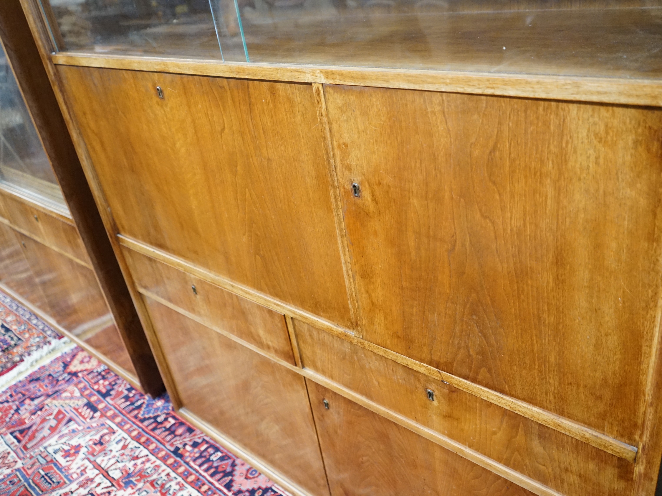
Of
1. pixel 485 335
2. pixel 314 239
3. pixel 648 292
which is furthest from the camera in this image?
pixel 314 239

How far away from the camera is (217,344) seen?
1632 millimetres

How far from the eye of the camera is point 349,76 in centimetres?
83

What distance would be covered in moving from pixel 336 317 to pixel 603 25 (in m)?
0.70

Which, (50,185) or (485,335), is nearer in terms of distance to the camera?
(485,335)

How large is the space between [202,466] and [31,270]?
1.37 meters

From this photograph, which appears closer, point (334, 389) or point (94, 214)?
point (334, 389)

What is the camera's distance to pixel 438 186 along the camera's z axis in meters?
0.82

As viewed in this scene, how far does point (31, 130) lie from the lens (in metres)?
1.97

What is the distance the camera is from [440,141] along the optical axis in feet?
2.57

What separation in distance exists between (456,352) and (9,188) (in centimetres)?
209

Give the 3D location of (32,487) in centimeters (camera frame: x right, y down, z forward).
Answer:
(-100, 80, 190)

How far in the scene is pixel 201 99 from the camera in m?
1.11

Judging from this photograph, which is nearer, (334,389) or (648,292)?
(648,292)

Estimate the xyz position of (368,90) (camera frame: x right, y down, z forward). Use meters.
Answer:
(0.05, -0.23, 0.82)

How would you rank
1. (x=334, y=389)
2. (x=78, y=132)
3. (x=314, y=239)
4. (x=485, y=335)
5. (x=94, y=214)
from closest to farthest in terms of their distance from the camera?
(x=485, y=335)
(x=314, y=239)
(x=334, y=389)
(x=78, y=132)
(x=94, y=214)

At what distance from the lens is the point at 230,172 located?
3.81ft

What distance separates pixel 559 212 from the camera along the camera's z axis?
725 mm

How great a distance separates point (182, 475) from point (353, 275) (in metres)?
1.19

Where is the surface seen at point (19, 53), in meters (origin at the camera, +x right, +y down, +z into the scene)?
(-0.89, -0.56, 1.63)

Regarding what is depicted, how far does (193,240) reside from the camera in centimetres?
141

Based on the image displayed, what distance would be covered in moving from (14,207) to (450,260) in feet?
6.99

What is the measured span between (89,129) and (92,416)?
3.98ft
